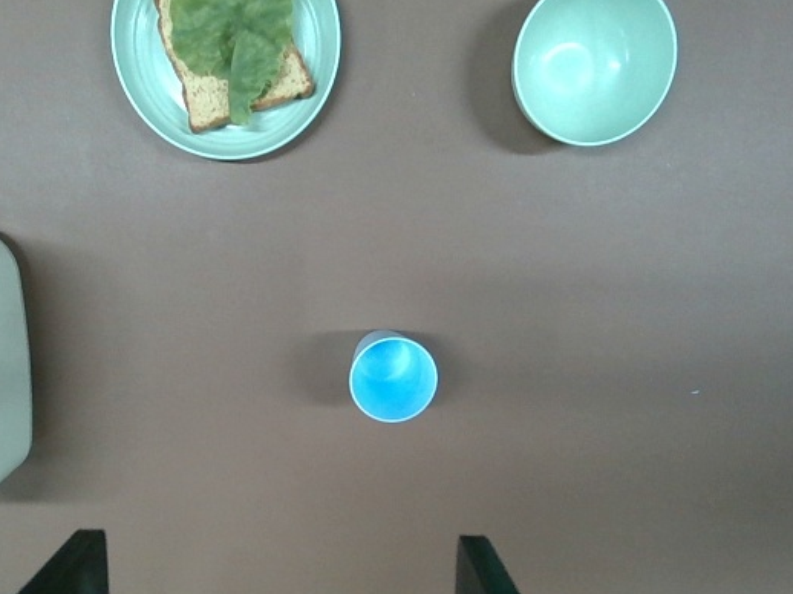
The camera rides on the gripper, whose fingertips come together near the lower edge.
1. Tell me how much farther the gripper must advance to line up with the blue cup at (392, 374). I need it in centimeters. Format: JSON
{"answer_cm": 42.2}
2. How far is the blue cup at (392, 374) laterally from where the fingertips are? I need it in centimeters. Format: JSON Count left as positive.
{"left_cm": -8.1}
